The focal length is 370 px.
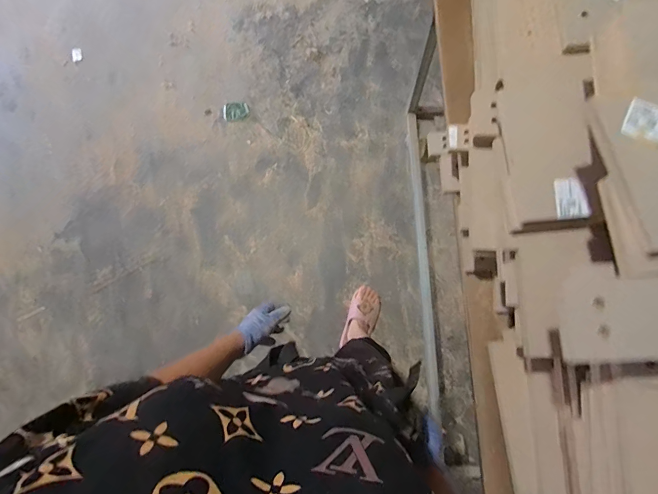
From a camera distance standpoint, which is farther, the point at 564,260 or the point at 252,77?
the point at 252,77

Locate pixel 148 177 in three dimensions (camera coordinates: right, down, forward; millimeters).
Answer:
(-665, -255, 1370)

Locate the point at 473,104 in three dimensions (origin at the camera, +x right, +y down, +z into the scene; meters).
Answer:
(0.239, -0.235, 0.616)

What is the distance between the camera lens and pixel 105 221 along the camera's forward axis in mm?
1362

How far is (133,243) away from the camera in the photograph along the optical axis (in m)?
1.348

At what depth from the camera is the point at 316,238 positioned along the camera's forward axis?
130.0 cm

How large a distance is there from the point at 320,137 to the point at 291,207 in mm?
276

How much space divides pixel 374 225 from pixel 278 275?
0.373 m

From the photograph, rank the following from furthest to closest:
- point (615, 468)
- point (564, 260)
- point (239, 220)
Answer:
point (239, 220), point (564, 260), point (615, 468)

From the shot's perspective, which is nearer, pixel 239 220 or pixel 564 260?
pixel 564 260

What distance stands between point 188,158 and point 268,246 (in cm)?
45.5

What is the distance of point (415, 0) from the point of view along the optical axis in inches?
56.65

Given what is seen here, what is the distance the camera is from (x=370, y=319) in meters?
1.186

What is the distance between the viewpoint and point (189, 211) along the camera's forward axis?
53.14 inches

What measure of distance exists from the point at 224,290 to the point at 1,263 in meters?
0.912

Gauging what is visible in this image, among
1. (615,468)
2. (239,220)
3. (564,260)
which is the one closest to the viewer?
(615,468)

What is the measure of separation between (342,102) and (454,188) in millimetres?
827

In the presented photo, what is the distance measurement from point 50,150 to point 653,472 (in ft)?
6.104

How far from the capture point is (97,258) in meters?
1.356

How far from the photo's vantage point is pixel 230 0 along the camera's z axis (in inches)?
57.23

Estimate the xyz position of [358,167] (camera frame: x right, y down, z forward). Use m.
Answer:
(0.105, -0.283, 1.326)

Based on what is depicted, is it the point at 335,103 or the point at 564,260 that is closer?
the point at 564,260

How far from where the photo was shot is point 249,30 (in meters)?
1.443
